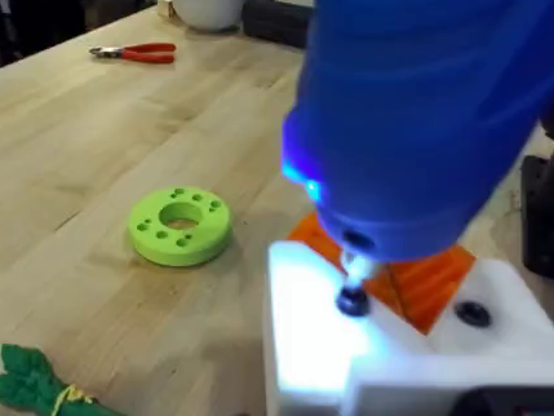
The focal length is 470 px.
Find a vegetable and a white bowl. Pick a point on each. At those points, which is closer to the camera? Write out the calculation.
Vegetable: at (44, 384), depth ≈ 28.3 cm
White bowl: at (209, 0), depth ≈ 79.9 cm
Comparison: 28.3 < 79.9
Answer: vegetable
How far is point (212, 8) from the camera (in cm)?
81.3
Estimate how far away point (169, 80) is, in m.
0.684
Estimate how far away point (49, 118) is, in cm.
57.7
